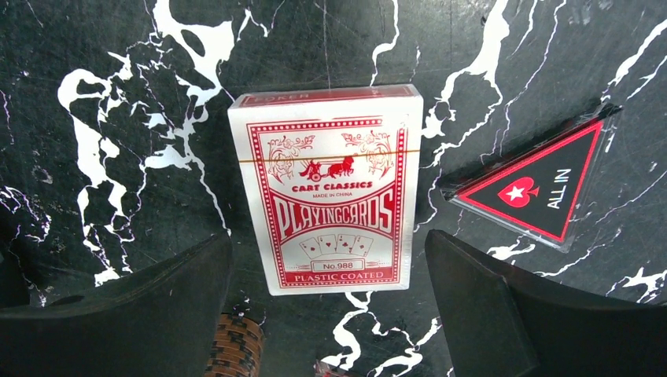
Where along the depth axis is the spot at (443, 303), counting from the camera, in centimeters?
It's about 12.6 centimeters away.

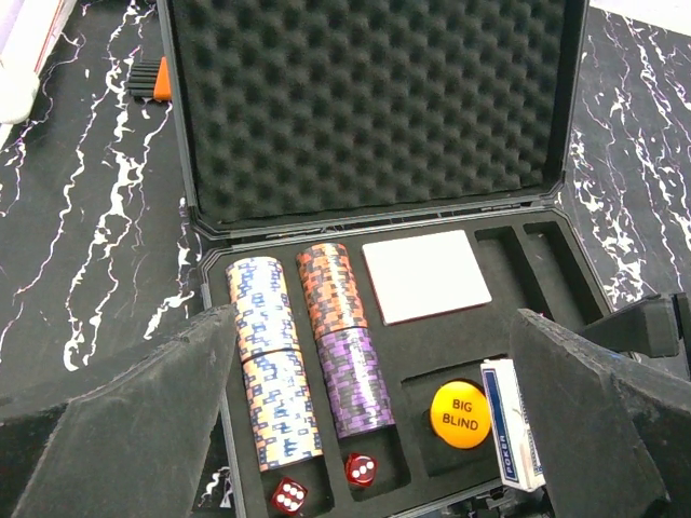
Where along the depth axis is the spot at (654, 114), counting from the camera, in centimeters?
It's about 60.8 centimeters away.

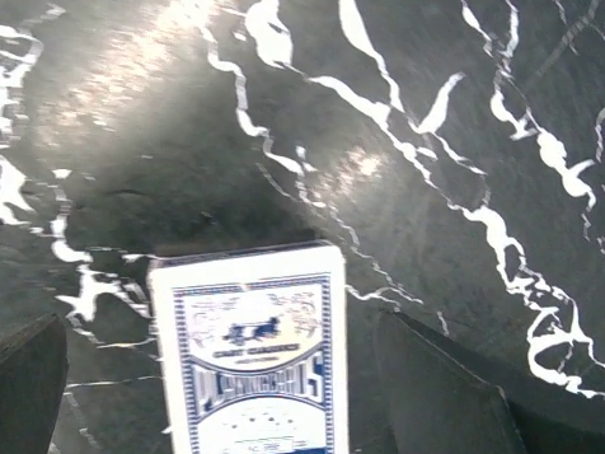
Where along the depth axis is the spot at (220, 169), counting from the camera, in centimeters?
It's about 19.4 centimeters away.

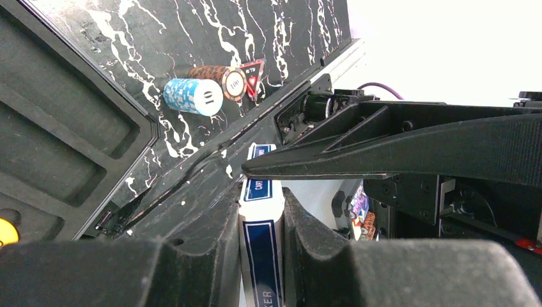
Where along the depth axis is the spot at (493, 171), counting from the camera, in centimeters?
It's about 9.1 centimeters away.

